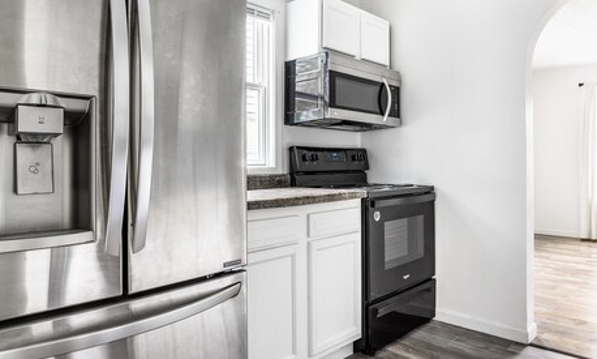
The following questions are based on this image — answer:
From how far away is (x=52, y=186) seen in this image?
1.11m

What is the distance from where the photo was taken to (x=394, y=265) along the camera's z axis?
105 inches

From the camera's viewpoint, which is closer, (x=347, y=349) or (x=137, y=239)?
(x=137, y=239)

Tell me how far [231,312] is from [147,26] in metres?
0.94

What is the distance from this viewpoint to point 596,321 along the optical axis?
2927mm

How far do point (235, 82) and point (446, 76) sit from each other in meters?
2.01

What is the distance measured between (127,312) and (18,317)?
253 millimetres

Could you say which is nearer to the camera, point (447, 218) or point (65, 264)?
point (65, 264)

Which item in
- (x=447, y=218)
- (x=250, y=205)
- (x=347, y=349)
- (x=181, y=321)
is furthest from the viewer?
(x=447, y=218)

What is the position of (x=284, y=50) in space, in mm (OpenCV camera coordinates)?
(-91, -884, 2989)

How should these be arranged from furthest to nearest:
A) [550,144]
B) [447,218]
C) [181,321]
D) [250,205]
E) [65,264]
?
1. [550,144]
2. [447,218]
3. [250,205]
4. [181,321]
5. [65,264]

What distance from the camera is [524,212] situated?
266 cm

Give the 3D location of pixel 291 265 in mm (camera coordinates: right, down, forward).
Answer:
(-33, 419, 2105)

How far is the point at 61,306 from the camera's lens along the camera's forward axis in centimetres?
109

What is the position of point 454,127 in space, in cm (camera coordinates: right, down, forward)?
(108, -36, 298)

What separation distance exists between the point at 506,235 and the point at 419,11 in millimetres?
1713

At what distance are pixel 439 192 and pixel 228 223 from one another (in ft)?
6.63

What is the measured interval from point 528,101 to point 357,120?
3.52 ft

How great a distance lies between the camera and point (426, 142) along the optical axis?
313 centimetres

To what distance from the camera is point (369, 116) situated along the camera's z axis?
2.99 meters

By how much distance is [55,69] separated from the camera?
1071 millimetres

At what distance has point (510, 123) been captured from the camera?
2712 mm

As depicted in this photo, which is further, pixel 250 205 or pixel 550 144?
pixel 550 144
